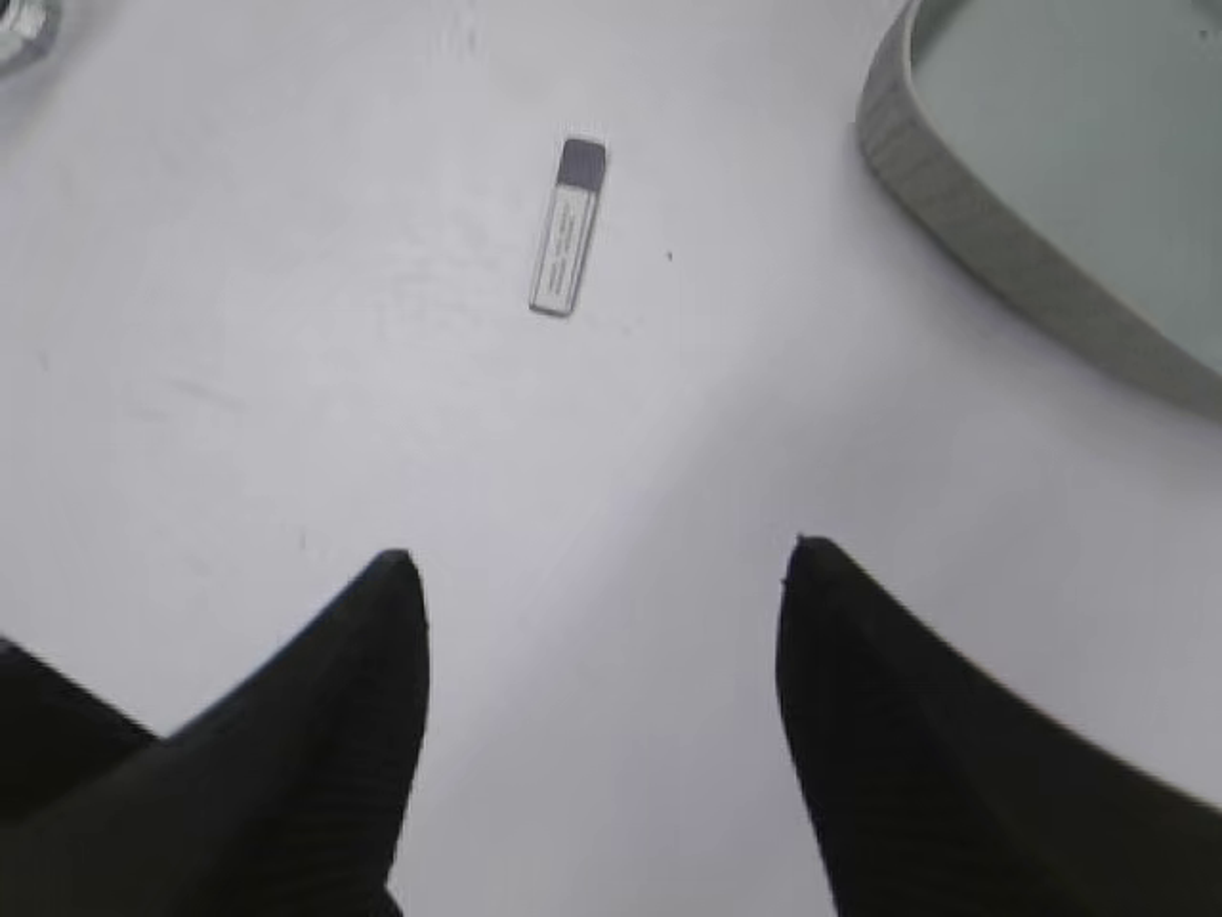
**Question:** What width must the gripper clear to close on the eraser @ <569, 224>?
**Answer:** 1.8 cm.

